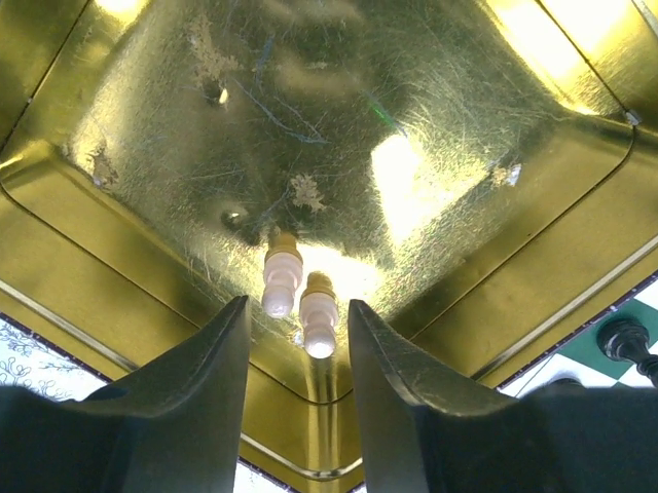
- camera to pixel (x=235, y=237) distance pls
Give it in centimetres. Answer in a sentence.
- In this image, the depth of pixel (x=235, y=237) is roughly 17.1 centimetres.
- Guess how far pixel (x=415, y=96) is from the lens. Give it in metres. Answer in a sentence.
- From the viewpoint of this photo, pixel (x=415, y=96) is 0.152 metres away.
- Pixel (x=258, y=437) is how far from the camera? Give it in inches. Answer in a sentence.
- Pixel (x=258, y=437) is at a depth of 6.2 inches.
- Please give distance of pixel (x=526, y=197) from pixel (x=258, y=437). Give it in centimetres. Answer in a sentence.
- The segment joining pixel (x=526, y=197) and pixel (x=258, y=437) has a length of 13.2 centimetres.
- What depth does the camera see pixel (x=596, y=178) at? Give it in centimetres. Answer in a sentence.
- The distance between the lens and pixel (x=596, y=178) is 15.8 centimetres.
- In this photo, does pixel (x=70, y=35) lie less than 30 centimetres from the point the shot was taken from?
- Yes.
